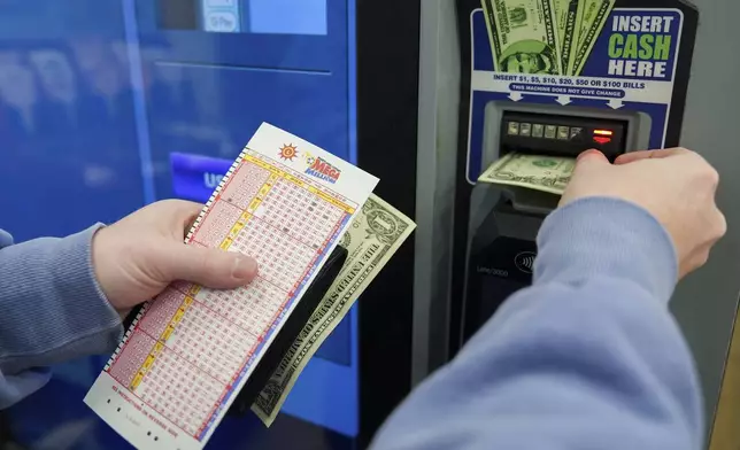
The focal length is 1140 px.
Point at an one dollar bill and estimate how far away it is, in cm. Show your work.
Location: (339, 296)
Edges: (261, 418), (394, 209)
Size in the image = √((394 − 261)² + (418 − 209)²) = 248 px
Real size ≈ 17.1 cm
Depth = focal length × real size / size in the image = 1140 × 17.1 / 248 = 78.6 cm
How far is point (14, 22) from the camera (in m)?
0.937
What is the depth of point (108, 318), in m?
0.774
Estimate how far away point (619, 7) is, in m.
0.721
